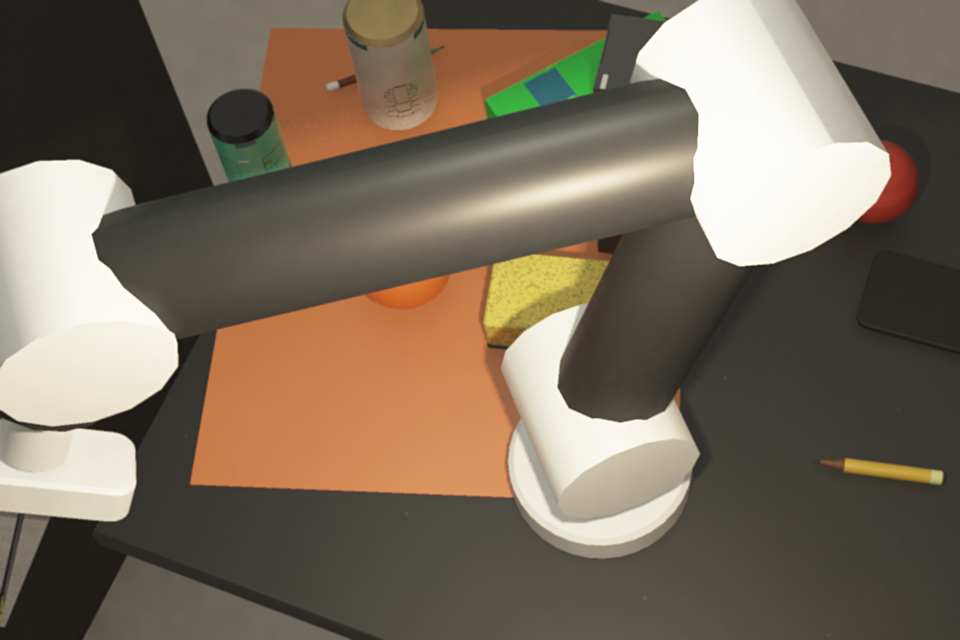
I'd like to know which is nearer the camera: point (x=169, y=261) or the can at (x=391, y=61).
Point (x=169, y=261), it seems.

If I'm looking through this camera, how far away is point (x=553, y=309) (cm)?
Around 123 centimetres.

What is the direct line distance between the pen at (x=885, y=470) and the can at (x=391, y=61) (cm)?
The distance is about 50 centimetres.

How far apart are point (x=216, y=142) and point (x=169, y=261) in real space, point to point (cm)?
I get 39 centimetres.

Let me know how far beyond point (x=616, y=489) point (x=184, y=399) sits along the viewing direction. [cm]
by 18 centimetres

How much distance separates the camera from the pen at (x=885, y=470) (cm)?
That's 118 centimetres.

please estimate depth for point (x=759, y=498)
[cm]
I'd estimate 119 centimetres.

